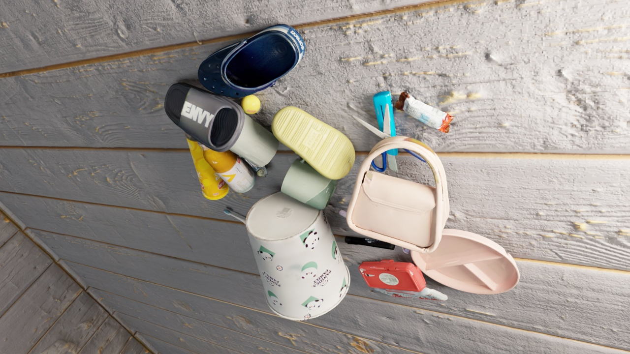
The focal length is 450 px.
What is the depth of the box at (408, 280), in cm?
113.9
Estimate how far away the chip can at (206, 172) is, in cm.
113.6
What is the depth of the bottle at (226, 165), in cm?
106.8
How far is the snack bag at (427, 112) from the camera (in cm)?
77.2
